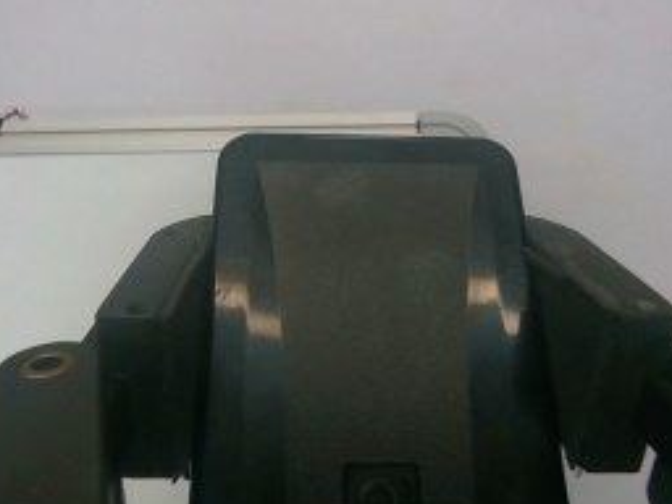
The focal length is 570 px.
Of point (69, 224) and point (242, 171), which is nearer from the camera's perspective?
point (242, 171)

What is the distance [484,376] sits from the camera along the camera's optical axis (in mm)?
78

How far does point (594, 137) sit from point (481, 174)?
15.9 cm

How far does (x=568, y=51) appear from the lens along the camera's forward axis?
0.254 meters

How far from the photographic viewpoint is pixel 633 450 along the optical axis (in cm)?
7.6

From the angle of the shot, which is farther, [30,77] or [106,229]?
[30,77]

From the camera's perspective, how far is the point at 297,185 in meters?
0.090

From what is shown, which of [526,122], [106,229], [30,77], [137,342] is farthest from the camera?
[30,77]

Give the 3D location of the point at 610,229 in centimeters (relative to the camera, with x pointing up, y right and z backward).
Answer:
(0.8, 9.7, -20.5)

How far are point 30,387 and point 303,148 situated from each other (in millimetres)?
53

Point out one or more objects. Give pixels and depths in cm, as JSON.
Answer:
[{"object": "eraser", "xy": [368, 345], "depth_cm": 7.8}]

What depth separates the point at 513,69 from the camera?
249 millimetres

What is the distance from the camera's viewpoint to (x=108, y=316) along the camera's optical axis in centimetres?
6.9

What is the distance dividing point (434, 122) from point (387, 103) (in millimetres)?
29

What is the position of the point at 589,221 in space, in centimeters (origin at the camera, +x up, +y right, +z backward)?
(1.1, 9.0, -20.7)

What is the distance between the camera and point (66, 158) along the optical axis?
0.739 feet

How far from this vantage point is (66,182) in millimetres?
220
